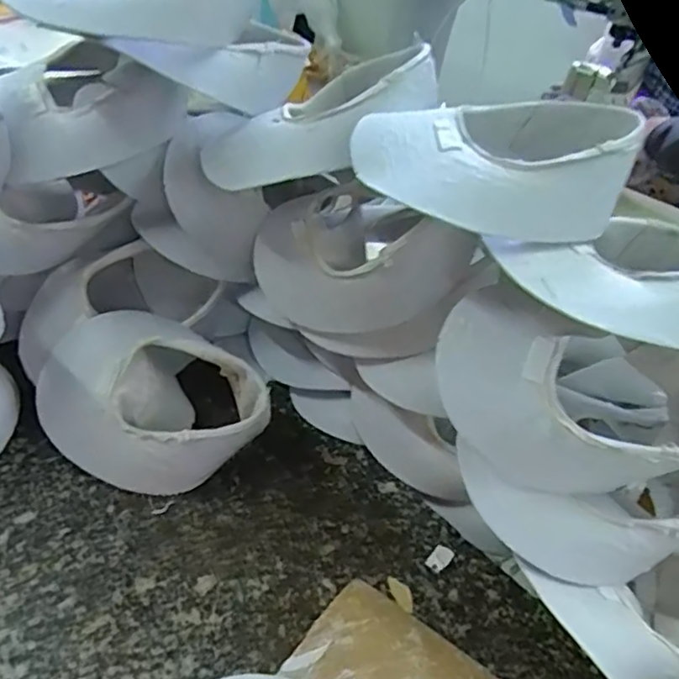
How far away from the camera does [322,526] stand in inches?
16.57

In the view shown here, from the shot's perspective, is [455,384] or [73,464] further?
[73,464]

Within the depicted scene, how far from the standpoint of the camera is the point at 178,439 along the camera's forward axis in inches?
16.03

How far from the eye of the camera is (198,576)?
15.23 inches

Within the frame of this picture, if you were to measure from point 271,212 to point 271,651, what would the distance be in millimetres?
294

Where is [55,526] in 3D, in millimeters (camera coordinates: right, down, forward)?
(-182, 120, 404)

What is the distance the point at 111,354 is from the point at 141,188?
0.122 metres

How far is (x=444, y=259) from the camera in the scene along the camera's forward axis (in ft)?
1.229

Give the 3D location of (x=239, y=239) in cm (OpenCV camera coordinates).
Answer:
(-7.7, -7.7, 48.4)

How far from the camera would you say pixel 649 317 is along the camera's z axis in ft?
1.034

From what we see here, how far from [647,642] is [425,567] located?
129 mm

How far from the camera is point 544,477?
0.347m

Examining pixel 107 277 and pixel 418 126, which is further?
pixel 107 277

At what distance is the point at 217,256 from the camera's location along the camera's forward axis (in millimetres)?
491

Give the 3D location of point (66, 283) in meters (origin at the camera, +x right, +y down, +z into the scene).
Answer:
(-0.210, -0.043, 0.487)

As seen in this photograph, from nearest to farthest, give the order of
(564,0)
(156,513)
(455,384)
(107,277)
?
(455,384), (156,513), (107,277), (564,0)

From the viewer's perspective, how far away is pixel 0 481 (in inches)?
16.85

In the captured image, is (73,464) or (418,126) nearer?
(418,126)

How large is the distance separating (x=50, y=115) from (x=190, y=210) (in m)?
0.111

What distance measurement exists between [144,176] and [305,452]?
231 mm

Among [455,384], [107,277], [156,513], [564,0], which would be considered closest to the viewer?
[455,384]

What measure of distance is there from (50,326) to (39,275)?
0.133 feet

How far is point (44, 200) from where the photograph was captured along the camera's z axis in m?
0.480
